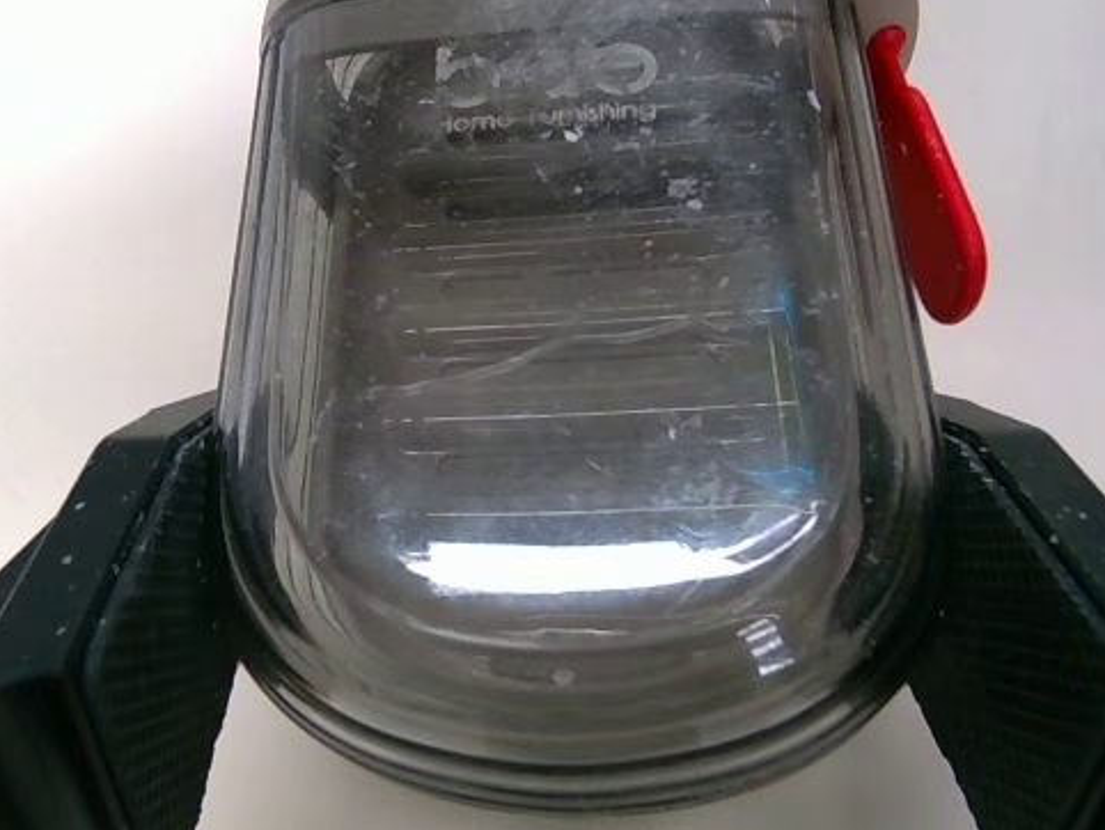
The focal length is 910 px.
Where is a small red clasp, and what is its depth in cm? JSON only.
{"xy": [927, 182], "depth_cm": 9.2}
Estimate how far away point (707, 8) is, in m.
0.085
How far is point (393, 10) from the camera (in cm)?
9.1
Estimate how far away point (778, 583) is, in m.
0.069
